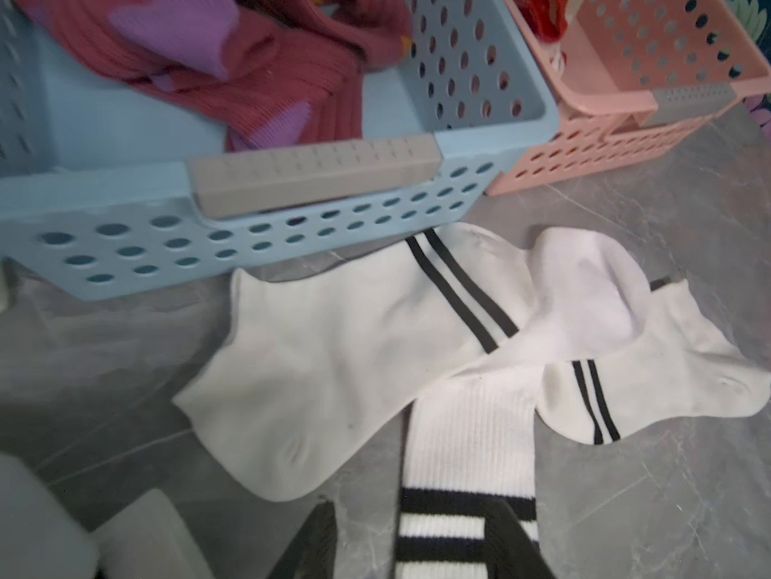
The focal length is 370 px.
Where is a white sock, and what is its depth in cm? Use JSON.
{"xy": [340, 343], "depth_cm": 18.2}
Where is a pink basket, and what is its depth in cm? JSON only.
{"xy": [665, 60], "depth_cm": 30.0}
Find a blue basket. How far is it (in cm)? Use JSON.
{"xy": [31, 181], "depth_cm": 9.0}
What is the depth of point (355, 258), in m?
0.205
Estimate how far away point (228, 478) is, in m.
0.152
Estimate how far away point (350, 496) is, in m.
0.165
